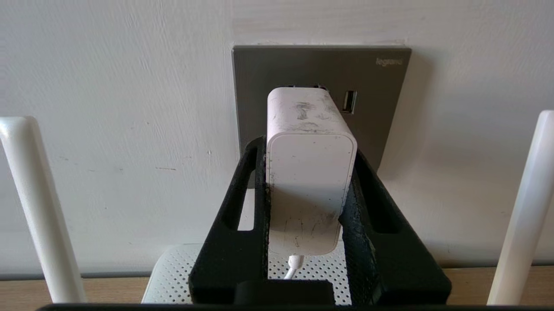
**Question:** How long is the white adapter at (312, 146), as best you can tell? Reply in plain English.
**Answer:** Roughly 6.9 centimetres at its longest.

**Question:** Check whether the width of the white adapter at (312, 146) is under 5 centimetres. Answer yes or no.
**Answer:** Yes.

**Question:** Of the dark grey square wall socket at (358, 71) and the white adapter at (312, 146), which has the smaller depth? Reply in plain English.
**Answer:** The white adapter is nearer.

